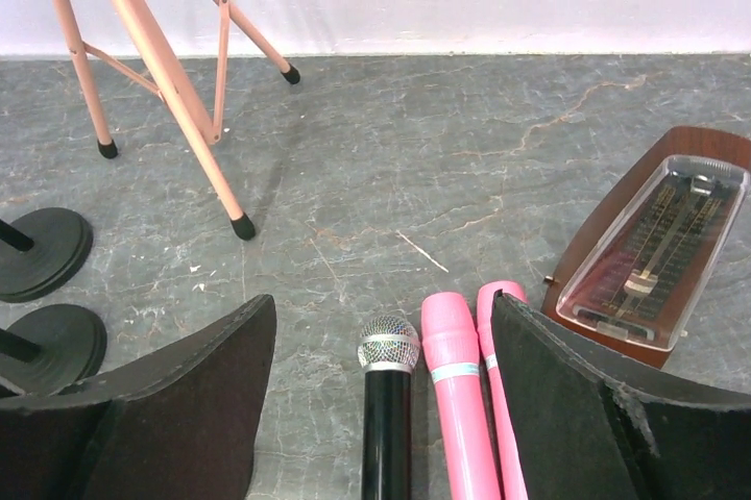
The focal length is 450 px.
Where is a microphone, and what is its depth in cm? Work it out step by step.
Location: (446, 320)
Endpoints: (437, 401), (481, 394)
Apparent span = √((481 − 437)² + (401 − 394)²) = 45 px
True span ≈ 3.2 cm
Depth = focal length × true span ÷ apparent span = 450 × 3.2 ÷ 45 = 32.0 cm
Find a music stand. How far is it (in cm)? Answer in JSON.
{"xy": [170, 85], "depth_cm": 37.3}
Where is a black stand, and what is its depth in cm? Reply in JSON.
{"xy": [34, 254], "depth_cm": 46.5}
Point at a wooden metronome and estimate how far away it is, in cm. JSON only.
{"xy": [634, 270], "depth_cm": 26.7}
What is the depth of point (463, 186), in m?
0.473
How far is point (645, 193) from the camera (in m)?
0.232
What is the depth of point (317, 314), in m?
0.412
